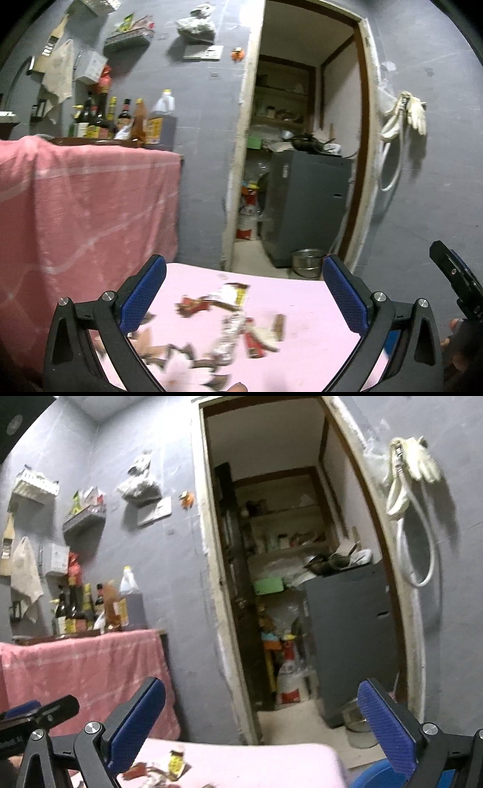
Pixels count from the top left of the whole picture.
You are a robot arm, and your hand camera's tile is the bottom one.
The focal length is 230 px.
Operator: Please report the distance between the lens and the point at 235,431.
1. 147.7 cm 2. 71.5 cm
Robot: 1
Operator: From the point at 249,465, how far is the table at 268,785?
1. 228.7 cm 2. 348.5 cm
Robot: 1
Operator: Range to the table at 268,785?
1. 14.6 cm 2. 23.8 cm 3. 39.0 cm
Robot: 2
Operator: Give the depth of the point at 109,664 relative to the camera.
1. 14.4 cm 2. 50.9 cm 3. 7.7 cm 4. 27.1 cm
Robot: 2
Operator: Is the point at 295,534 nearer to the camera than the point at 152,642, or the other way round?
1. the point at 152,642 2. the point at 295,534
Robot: 1
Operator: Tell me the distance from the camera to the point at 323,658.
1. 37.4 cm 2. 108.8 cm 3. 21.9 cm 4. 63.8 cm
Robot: 2
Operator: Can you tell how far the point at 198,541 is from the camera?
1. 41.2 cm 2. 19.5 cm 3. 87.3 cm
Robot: 3
